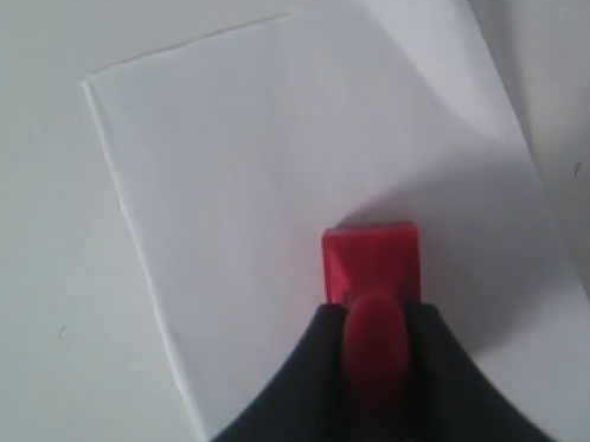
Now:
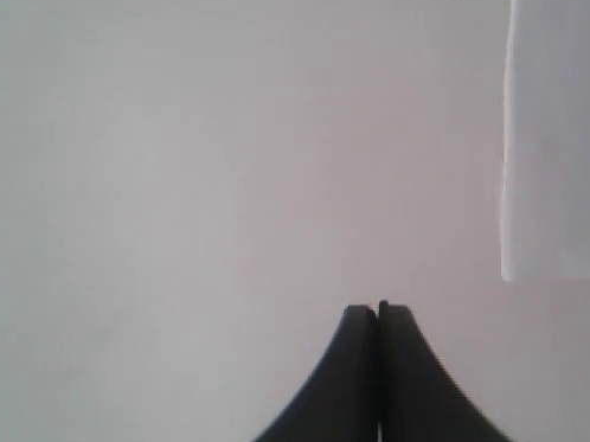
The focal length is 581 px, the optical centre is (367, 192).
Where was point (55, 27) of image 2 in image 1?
out of view
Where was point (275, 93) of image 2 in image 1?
out of view
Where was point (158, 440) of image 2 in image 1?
out of view
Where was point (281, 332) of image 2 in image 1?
out of view
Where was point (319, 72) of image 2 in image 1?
out of view
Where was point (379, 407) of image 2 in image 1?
on the gripper
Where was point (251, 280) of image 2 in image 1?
out of view
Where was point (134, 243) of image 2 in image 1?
out of view
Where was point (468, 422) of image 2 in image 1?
on the gripper
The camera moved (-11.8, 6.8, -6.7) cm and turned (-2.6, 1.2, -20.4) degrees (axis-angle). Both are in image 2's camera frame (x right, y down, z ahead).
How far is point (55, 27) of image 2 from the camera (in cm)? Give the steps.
Match in image 1: out of view, so can't triangulate
Depth: about 21.2 cm
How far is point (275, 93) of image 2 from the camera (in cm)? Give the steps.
Match in image 1: out of view, so can't triangulate
Depth: about 21.4 cm
